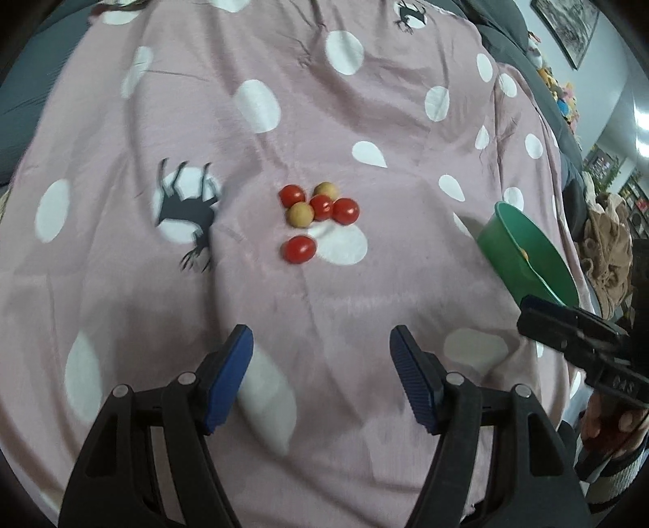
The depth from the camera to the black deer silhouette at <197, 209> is 0.202 m.
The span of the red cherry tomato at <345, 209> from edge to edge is 0.029 m.
